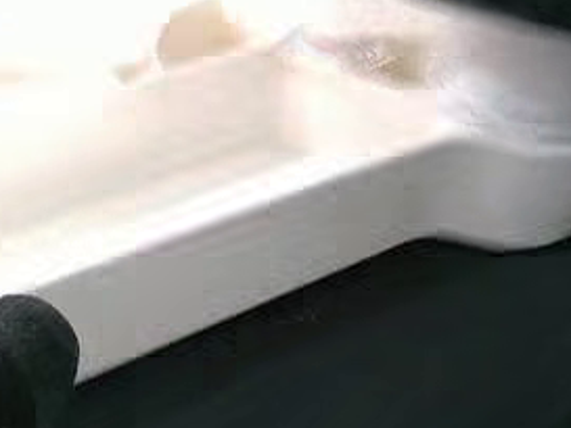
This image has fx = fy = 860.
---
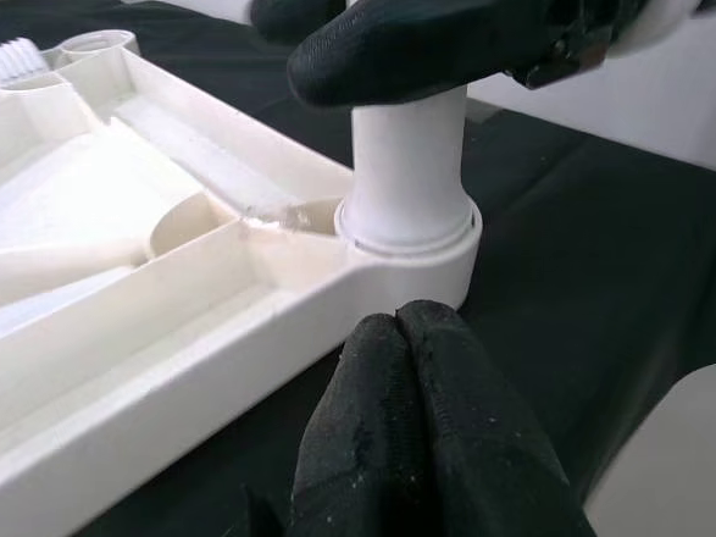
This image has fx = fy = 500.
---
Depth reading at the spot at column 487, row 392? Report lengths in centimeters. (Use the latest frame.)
6.4 cm
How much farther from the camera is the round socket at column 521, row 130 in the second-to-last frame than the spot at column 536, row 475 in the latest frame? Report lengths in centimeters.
15.2 cm
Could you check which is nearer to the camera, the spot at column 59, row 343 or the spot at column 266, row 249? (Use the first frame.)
the spot at column 59, row 343
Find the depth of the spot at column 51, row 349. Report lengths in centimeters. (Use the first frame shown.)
9.0 cm
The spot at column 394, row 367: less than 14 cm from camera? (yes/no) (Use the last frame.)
yes
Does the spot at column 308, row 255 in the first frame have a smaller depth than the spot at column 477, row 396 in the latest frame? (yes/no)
no
